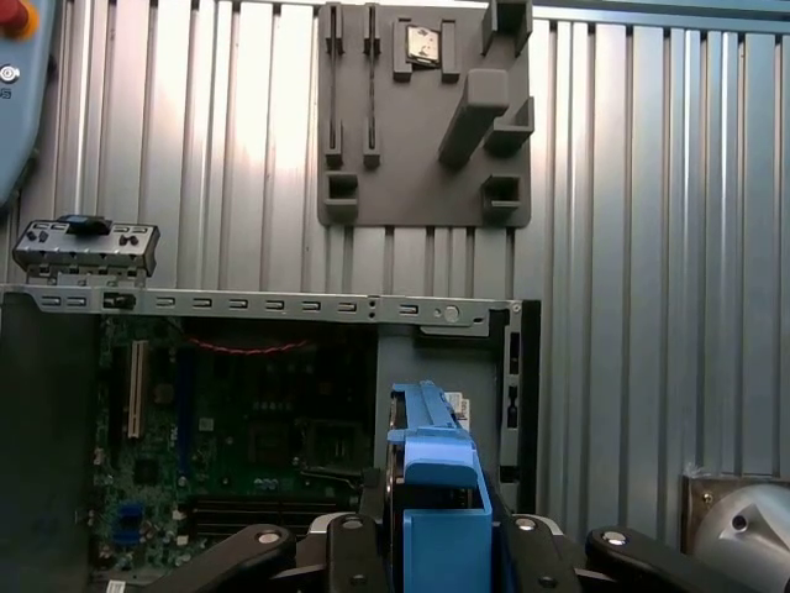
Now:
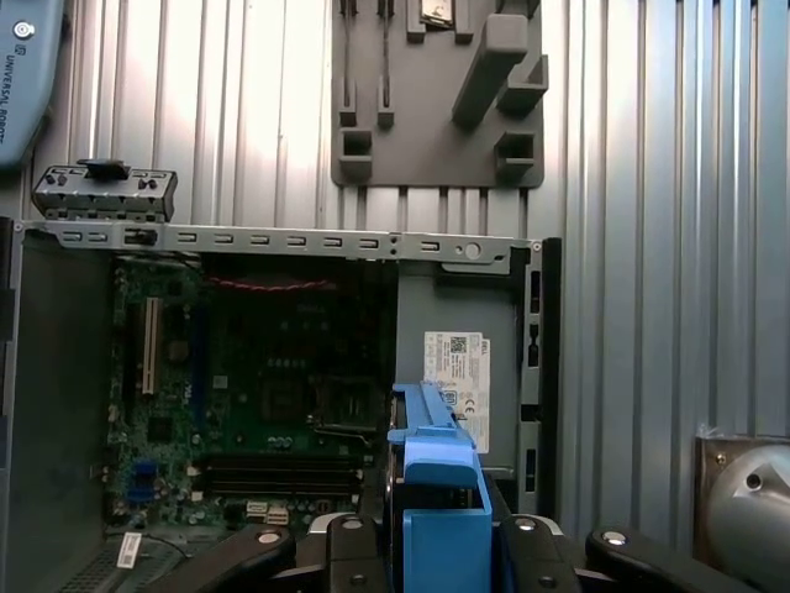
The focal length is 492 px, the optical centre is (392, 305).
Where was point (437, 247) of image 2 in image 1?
[416, 310]
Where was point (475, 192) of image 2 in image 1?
[462, 230]
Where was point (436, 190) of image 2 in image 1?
[422, 230]
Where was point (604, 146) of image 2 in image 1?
[591, 184]
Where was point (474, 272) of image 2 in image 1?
[453, 334]
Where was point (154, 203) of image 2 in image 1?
[135, 259]
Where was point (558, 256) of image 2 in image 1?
[537, 316]
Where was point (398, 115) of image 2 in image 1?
[384, 155]
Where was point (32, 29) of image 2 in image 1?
[17, 72]
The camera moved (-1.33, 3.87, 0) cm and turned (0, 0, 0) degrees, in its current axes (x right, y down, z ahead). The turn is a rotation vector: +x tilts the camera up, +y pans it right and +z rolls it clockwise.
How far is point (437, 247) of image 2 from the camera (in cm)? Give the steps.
Same point in image 1: (416, 310)
Lens distortion: small
With the camera's turn undone = (416, 310) rotated by (0, 0, 0) degrees = (416, 310)
Disparity in y = 310 − 247 = 63 px
Pixels from centre = 310 − 305 = 5 px
Depth = (focal length × move down − pixels from centre × move ahead) / disparity = (492 × 3.87 − 5 × 0) / 63 = (1904.04 − 0) / 63 = 1904.04 / 63 = 30.2 cm
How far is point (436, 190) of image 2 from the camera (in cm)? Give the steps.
Same point in image 1: (422, 230)
Lens distortion: small
With the camera's turn undone = (422, 230) rotated by (0, 0, 0) degrees = (422, 230)
Disparity in y = 230 − 190 = 40 px
Pixels from centre = 230 − 305 = -75 px
Depth = (focal length × move down − pixels from centre × move ahead) / disparity = (492 × 3.87 − (-75) × 0) / 40 = (1904.04 − 0) / 40 = 1904.04 / 40 = 47.6 cm
